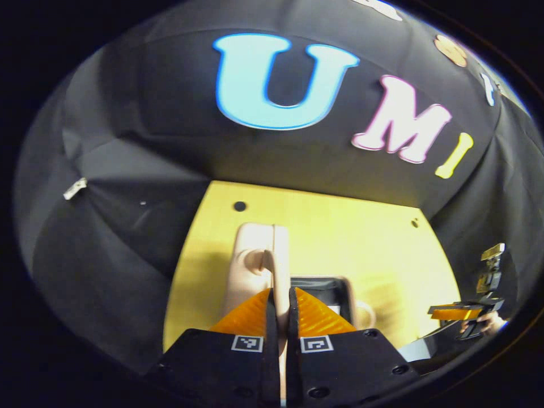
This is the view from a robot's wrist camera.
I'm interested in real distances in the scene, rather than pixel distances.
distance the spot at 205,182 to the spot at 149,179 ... 25cm.
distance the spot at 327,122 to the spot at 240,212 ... 45cm.
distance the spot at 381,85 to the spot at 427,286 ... 79cm.
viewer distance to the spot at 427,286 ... 43cm.
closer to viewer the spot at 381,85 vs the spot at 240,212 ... The spot at 381,85.
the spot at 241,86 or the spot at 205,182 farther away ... The spot at 205,182.
